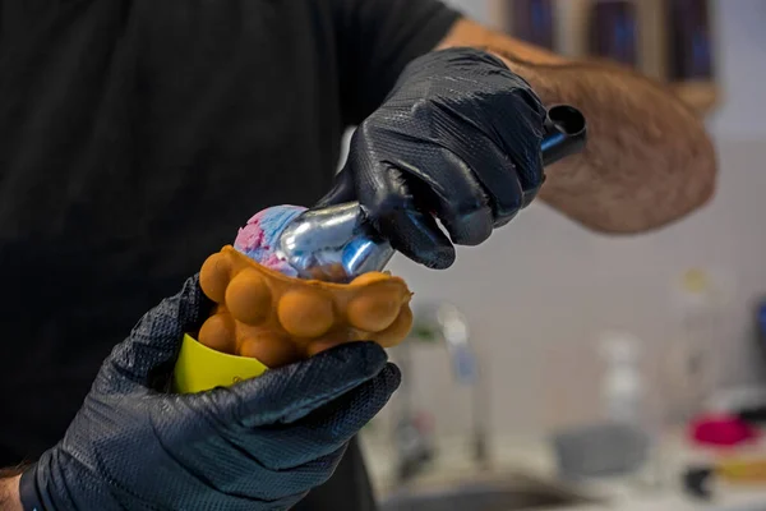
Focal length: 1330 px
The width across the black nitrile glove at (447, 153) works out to 96mm.
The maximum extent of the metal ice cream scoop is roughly 175mm.
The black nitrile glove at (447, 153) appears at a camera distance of 736mm.
